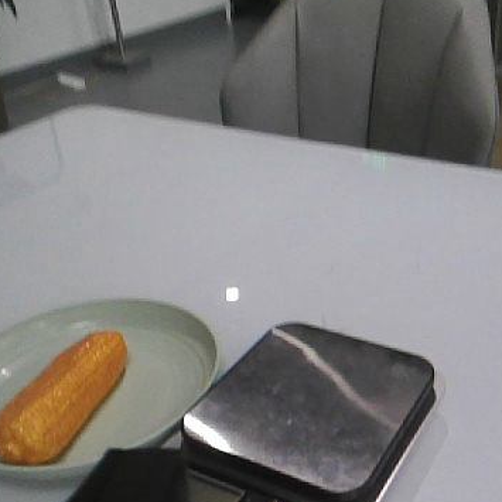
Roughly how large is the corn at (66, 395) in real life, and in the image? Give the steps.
Physical size ≈ 12.7 cm
Endpoints: (1, 460), (124, 338)
Apparent size = √((124 − 1)² + (460 − 338)²) = 173 px
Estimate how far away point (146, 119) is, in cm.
111.3
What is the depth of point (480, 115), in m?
1.073
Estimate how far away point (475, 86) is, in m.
1.082
